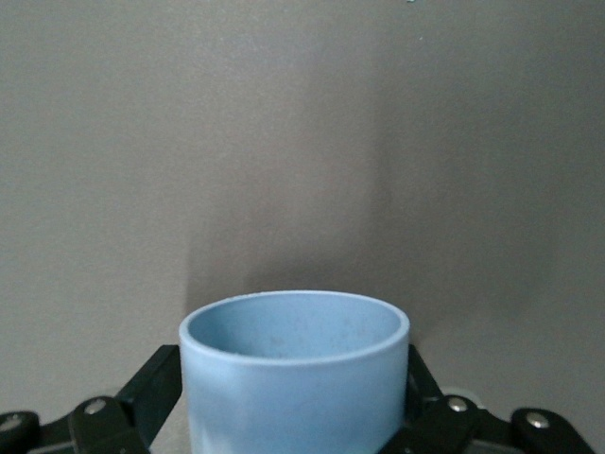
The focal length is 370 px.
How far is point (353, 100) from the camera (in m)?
0.173
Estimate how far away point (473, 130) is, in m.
0.170
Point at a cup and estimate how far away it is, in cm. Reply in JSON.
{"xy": [293, 371], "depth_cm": 9.9}
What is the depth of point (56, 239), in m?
0.172
